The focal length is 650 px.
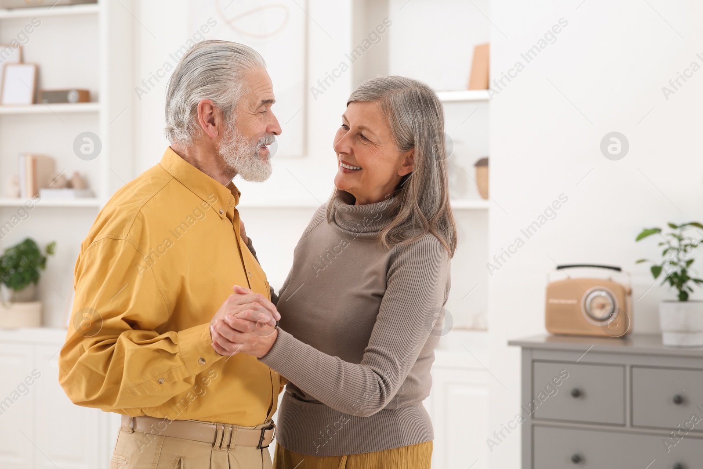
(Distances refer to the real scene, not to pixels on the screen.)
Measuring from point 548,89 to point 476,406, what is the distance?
4.87 ft

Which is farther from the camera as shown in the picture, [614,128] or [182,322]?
[614,128]

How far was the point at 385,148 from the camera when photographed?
5.04 ft

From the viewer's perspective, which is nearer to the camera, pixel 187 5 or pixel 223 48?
pixel 223 48

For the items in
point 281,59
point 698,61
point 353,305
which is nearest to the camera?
point 353,305

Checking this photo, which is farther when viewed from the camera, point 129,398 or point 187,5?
point 187,5

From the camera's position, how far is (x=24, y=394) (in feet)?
11.5

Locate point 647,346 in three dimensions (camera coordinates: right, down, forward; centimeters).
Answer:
(105, 40, 229)

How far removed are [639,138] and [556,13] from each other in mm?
656

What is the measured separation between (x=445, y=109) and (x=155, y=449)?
95.5 inches

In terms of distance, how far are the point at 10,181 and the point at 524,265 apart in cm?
288

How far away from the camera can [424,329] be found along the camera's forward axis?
4.58ft

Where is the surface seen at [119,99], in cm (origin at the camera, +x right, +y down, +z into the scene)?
(-127, -74, 355)

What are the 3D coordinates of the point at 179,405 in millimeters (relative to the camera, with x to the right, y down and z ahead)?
(-350, 346, 1313)

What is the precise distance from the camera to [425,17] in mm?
3393

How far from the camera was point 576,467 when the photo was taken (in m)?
2.32

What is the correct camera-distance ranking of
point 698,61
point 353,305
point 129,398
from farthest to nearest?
point 698,61 > point 353,305 > point 129,398

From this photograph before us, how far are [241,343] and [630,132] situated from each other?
7.08 feet

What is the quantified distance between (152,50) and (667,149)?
269 cm

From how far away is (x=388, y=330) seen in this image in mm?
1362

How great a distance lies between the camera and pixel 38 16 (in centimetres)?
371

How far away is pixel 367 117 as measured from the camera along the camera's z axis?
60.6 inches

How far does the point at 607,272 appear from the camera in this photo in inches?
103
